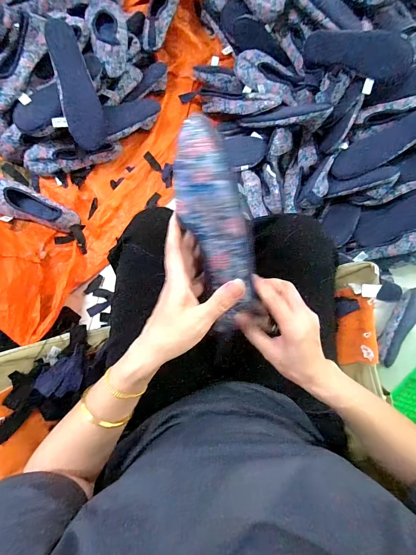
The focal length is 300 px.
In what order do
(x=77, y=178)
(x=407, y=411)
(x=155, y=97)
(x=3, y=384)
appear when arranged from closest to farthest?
(x=3, y=384) < (x=407, y=411) < (x=77, y=178) < (x=155, y=97)

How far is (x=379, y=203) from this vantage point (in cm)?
80.0

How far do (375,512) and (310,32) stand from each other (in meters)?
1.024

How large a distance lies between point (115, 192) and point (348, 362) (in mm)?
721

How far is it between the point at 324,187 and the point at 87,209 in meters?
0.693

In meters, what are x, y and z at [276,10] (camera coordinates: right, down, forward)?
(0.177, -0.694, 0.772)

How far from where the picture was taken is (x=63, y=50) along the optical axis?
0.692 metres

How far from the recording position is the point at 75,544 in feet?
0.679

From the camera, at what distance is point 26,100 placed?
29.44 inches

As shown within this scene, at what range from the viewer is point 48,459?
0.330m

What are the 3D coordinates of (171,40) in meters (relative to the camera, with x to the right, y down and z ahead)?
(-0.123, -0.794, 0.997)

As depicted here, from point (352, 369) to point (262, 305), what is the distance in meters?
0.275

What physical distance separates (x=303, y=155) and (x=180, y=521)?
926 mm

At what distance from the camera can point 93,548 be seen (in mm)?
203

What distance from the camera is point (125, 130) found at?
85.0 cm

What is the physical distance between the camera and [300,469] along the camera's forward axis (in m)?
0.271

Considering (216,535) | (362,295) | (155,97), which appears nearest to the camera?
(216,535)

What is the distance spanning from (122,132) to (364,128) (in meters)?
0.705

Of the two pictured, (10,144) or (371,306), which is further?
(10,144)

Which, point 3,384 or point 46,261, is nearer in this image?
point 3,384

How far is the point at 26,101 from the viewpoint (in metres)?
0.747

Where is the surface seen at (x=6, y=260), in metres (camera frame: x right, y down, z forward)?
(-0.462, -0.038, 0.681)
